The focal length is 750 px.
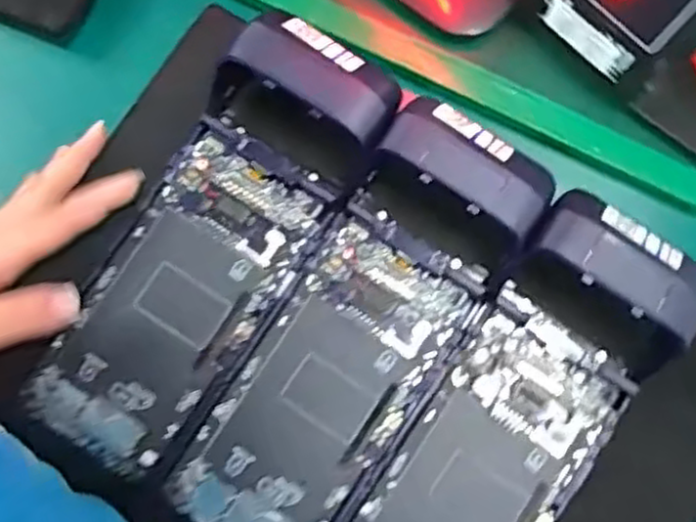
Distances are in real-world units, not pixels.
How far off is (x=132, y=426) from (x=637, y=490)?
24.0 cm

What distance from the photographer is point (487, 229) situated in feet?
1.253

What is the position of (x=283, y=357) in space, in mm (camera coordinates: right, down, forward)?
(-30, 45, 355)

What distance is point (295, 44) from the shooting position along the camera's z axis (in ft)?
1.115

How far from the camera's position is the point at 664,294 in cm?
31.8

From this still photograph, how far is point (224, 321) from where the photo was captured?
0.358m

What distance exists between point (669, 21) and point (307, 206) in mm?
181

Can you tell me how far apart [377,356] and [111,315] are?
0.414ft

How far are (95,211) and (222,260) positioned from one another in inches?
2.41

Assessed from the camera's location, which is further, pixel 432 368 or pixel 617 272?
pixel 432 368

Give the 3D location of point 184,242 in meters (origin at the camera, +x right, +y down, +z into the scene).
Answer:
(-0.078, -0.009, 0.361)

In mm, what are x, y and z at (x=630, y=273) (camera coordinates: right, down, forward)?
(122, 5, 320)

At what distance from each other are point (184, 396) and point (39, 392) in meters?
0.066

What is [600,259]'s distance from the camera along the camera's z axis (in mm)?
321

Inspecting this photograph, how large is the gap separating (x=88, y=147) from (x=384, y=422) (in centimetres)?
19.6

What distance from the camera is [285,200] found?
0.364 m

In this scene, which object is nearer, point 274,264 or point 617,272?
point 617,272

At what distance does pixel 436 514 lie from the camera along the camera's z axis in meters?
0.345

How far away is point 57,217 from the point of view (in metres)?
0.337

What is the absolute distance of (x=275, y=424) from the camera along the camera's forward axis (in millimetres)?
352
